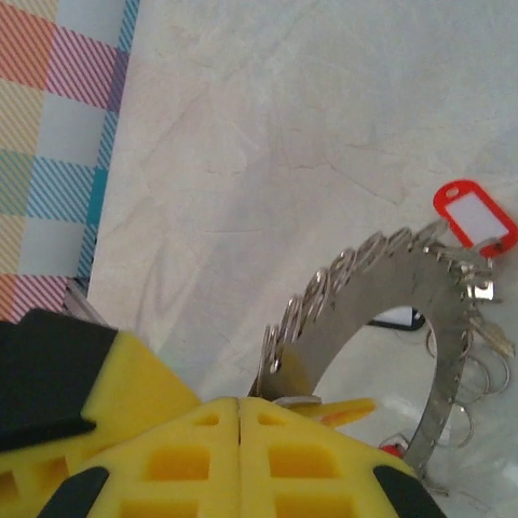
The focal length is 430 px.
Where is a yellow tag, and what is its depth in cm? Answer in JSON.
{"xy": [351, 410], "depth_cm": 12.4}
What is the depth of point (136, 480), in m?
0.06
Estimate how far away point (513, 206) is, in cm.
19.1
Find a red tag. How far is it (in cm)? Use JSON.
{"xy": [475, 216], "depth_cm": 20.2}
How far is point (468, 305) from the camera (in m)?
0.18
